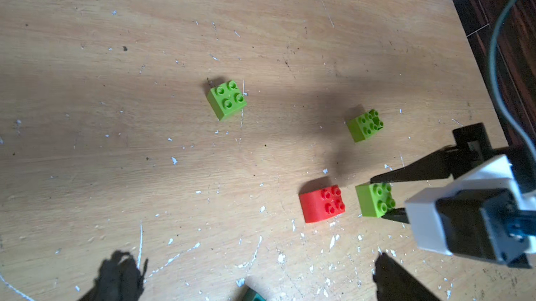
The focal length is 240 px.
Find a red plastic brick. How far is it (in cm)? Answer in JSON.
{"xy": [322, 203], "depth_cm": 28.2}
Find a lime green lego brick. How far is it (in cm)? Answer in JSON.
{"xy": [226, 98], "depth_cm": 26.8}
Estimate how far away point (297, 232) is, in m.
0.283
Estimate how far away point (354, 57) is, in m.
0.412
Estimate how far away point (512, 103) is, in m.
0.586
